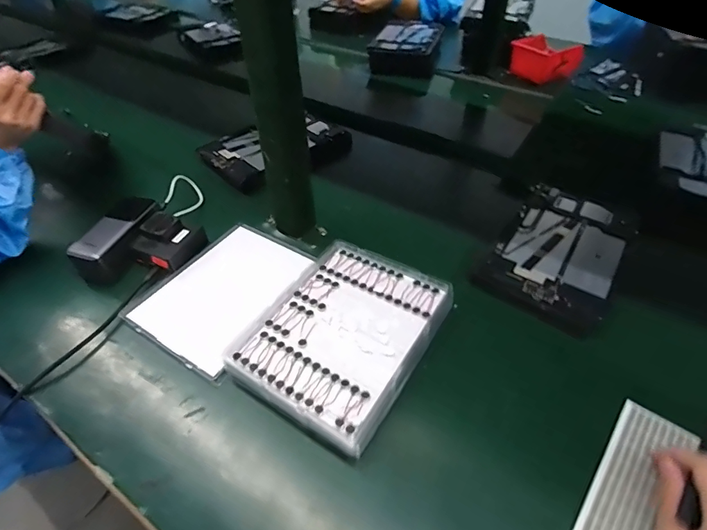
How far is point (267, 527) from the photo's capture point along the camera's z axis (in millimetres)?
366

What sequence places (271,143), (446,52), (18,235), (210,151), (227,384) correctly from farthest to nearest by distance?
(446,52) > (210,151) > (18,235) > (271,143) > (227,384)

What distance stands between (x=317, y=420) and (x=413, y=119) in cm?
103.0

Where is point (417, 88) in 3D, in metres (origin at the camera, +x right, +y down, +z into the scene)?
(0.166, -0.455, 1.098)

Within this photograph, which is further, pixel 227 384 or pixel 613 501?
pixel 227 384

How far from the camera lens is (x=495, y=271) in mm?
557

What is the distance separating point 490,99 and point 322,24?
1.911ft

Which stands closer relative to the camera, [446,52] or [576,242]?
[576,242]

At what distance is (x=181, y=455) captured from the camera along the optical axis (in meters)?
0.411

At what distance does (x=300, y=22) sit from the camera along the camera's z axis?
1.463 meters

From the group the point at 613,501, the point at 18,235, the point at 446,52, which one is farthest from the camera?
the point at 446,52

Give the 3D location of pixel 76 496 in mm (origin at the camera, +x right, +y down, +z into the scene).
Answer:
(-695, 581, 1068)

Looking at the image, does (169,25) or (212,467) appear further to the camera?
(169,25)

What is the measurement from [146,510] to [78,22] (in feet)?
6.081

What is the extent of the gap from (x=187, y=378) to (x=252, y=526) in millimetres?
168

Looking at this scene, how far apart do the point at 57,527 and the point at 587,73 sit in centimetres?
170.2

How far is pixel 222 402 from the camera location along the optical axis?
447mm

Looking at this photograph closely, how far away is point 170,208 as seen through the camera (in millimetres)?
653

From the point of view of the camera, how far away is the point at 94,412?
44.0cm

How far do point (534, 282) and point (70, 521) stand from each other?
1.216 metres

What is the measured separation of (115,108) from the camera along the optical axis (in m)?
1.289

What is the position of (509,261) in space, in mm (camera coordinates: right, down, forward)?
(207, -5, 566)

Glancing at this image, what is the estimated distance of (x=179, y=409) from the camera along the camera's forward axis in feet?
1.451
